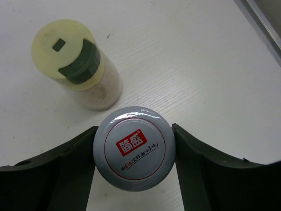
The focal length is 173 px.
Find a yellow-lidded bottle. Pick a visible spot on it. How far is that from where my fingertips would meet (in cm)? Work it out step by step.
Where the fingertips would meet: at (135, 129), depth ~ 14.9 cm
Yellow-lidded bottle: at (79, 66), depth ~ 12.2 cm
Forward = object depth - fingertip depth = 12.2 - 14.9 = -2.7 cm
Right of the fingertips ~ -3.9 cm
Down from the fingertips ~ -4.8 cm
Straight-line distance = sqrt(forward**2 + right**2 + down**2) = sqrt((-2.7)**2 + (-3.9)**2 + (-4.8)**2) = 6.7 cm
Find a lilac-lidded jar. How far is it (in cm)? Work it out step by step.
Location: (134, 151)
Opposite edges: (134, 106), (134, 191)
Size in pixels = 191 - 106 = 85 px
Actual size ~ 5.7 cm
Distance = focal length * actual size / size in pixels = 173 * 5.7 / 85 = 11.6 cm
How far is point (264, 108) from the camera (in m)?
0.225
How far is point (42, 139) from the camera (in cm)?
21.8
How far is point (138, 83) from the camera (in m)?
0.230
